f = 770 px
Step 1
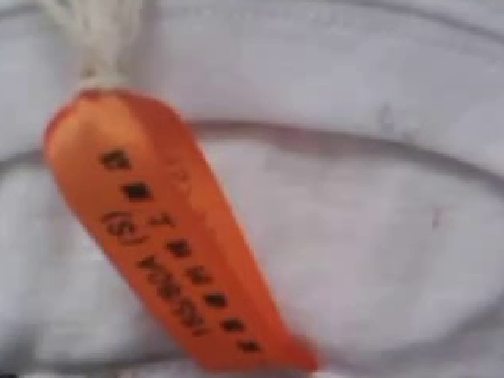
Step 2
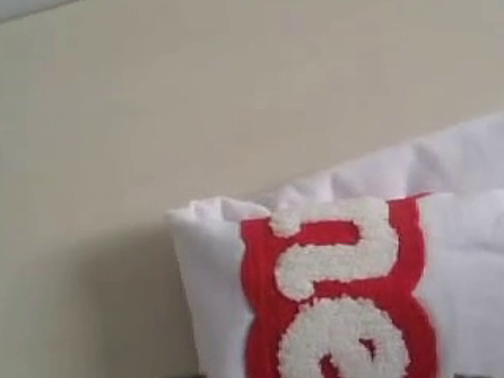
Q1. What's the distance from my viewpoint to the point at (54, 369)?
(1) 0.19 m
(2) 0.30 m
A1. (2)

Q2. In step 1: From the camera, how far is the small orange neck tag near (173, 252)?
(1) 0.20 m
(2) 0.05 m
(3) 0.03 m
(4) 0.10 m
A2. (4)

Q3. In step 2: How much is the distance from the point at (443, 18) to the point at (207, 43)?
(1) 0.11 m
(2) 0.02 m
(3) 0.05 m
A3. (1)

